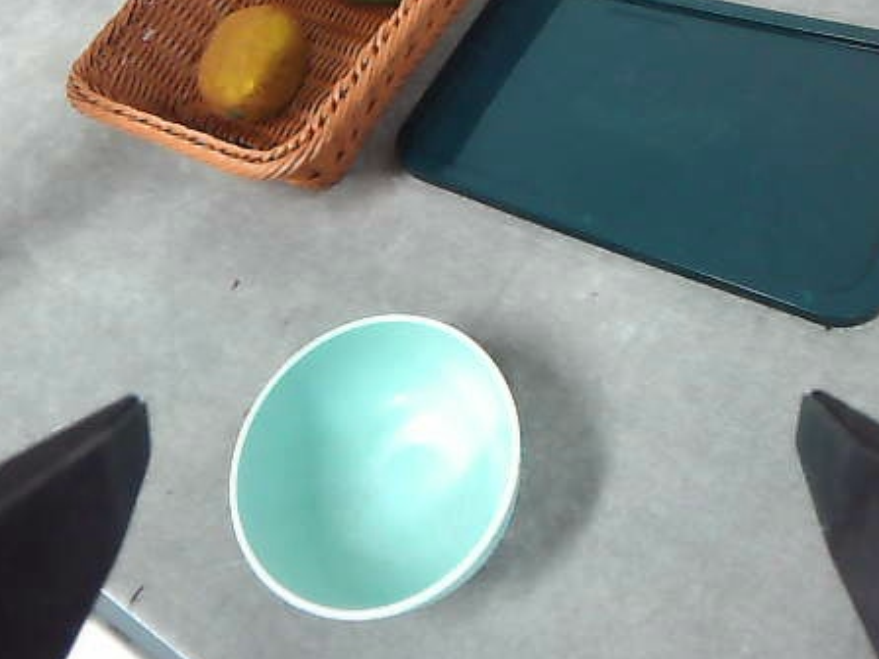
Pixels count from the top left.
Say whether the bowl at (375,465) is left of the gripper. yes
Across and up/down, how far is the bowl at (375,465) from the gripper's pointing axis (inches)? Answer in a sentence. The gripper should go 1.7 in to the left and 7.1 in down.
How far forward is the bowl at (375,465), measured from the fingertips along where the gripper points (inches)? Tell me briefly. Still 8.9 in.
